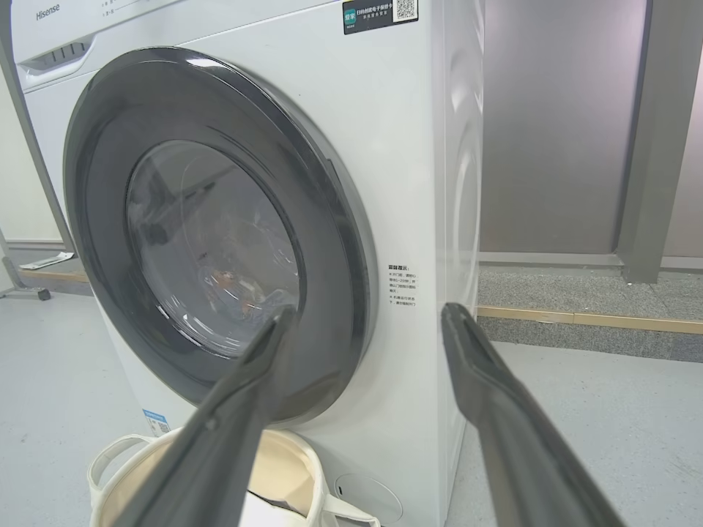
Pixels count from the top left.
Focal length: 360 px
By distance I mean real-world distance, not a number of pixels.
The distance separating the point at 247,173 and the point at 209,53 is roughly 135 mm.
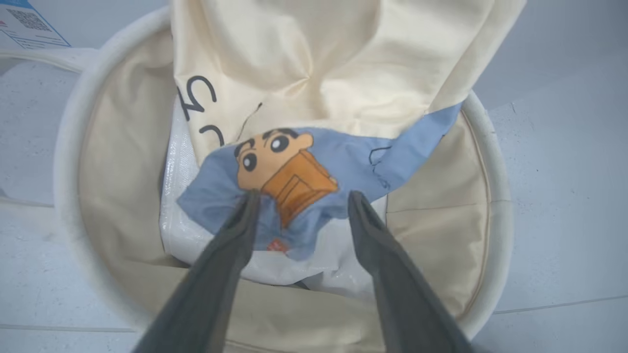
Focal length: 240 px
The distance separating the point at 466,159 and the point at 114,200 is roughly 280 mm.
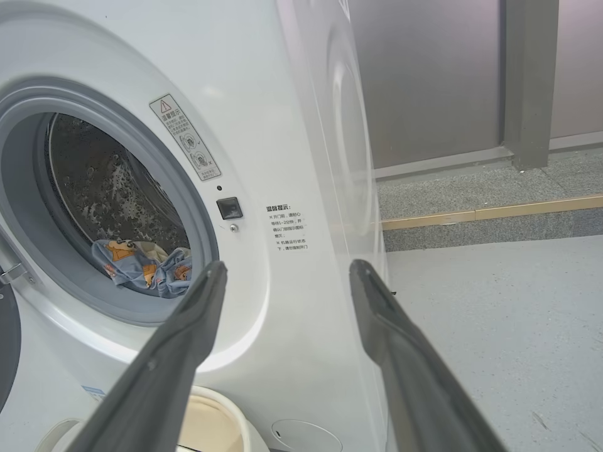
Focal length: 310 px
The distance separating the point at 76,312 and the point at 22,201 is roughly 195 mm.
